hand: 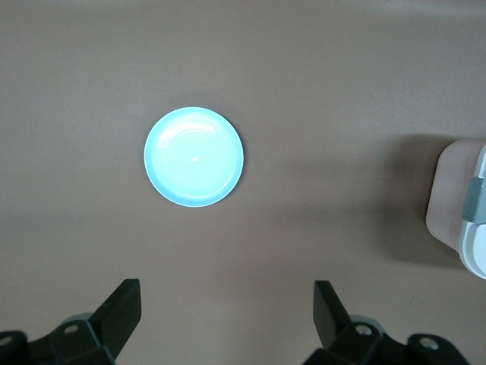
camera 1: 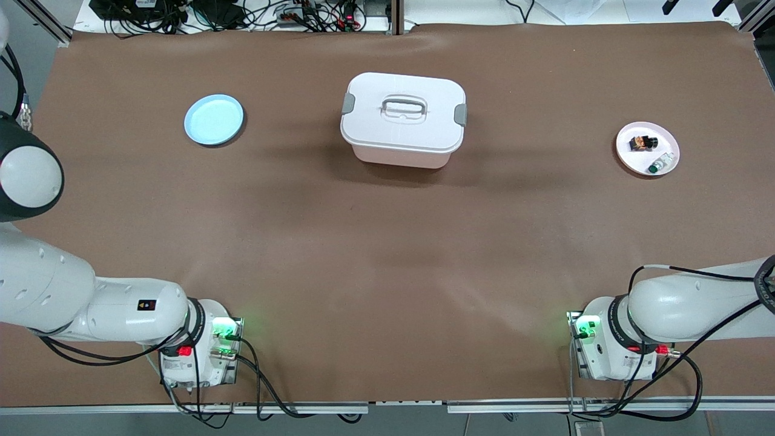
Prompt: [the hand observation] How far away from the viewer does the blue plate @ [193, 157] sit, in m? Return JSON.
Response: {"value_m": 0.558}

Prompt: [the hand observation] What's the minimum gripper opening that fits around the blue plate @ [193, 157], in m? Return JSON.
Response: {"value_m": 0.188}

